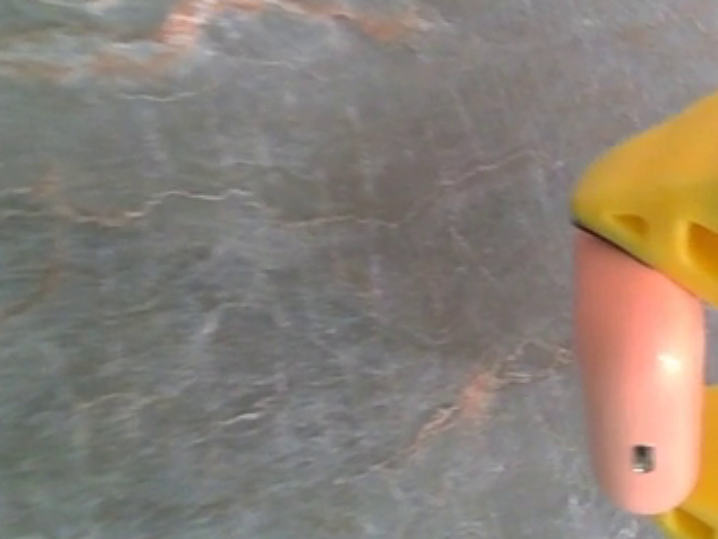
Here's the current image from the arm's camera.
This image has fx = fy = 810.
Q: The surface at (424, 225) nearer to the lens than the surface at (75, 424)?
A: no
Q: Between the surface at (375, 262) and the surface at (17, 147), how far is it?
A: 84 mm
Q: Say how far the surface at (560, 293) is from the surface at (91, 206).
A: 150 mm
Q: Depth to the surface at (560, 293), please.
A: 250 mm
